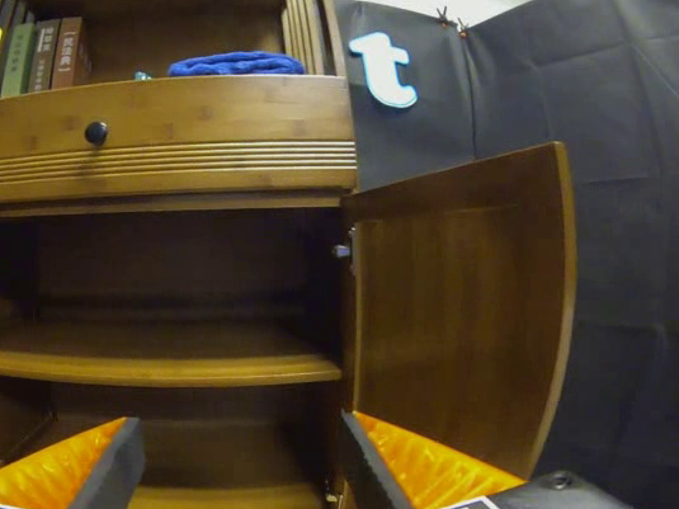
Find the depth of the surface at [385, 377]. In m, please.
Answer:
0.403 m.
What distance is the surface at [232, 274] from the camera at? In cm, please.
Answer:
81.7 cm.
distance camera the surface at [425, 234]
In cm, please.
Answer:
32.6 cm.
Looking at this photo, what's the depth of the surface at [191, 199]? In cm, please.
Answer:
40.6 cm.
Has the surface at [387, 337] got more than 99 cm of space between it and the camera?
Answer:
No.
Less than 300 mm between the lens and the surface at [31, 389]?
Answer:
No.
